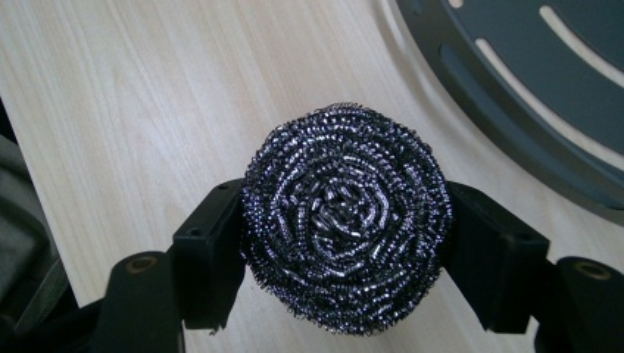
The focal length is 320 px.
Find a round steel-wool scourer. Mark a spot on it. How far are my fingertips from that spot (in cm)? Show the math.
Where the fingertips would meet: at (336, 194), depth ~ 11.2 cm
Round steel-wool scourer: at (345, 194), depth ~ 7.8 cm
Ahead = object depth - fingertip depth = 7.8 - 11.2 = -3.4 cm
Right of the fingertips ~ -0.1 cm
Down from the fingertips ~ -0.2 cm
Distance = sqrt(ahead**2 + right**2 + down**2) = sqrt((-3.4)**2 + (-0.1)**2 + (-0.2)**2) = 3.4 cm
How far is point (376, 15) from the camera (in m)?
0.182
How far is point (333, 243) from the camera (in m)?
0.079
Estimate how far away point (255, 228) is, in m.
0.083
